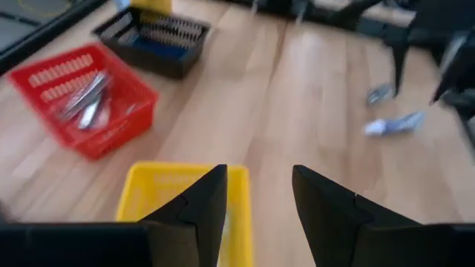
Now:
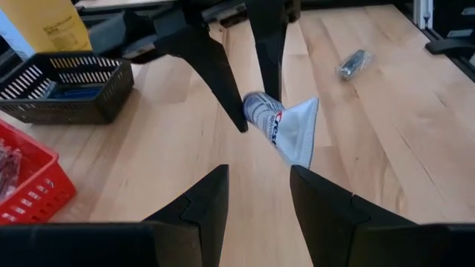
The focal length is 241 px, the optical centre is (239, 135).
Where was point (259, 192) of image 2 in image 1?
[286, 166]
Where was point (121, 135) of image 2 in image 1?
[187, 93]
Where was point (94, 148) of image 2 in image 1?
[166, 97]
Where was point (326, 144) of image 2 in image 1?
[341, 146]
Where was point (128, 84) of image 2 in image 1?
[198, 54]
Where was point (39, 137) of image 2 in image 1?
hidden
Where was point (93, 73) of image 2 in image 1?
[174, 35]
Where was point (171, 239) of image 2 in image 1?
on the gripper
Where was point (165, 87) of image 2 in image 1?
[226, 65]
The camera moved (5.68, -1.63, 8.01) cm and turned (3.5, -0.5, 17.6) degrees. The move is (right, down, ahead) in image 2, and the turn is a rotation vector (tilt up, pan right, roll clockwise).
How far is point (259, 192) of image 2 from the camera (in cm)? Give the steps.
Match in image 1: (286, 166)
Lens distortion: small
With the camera's turn undone = (286, 166) rotated by (-3.5, 0.5, -17.6) degrees = (298, 165)
Shift in x = 298 - 259 = 39 px
Pixels from centre = 298 - 239 = 59 px
Depth = (focal length * move right - pixels from centre * move ahead) / shift = (241 * 5.68 - 59 * 8.01) / 39 = (1368.88 - 472.59) / 39 = 896.29 / 39 = 23.0 cm
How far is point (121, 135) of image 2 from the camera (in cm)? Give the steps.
Match in image 1: (187, 93)
Lens distortion: small
With the camera's turn undone = (187, 93) rotated by (-3.5, 0.5, -17.6) degrees = (182, 125)
Shift in x = 182 - 121 = 61 px
Pixels from centre = 182 - 239 = -57 px
Depth = (focal length * move right - pixels from centre * move ahead) / shift = (241 * 5.68 - (-57) * 8.01) / 61 = (1368.88 - (-456.57)) / 61 = 1825.45 / 61 = 29.9 cm
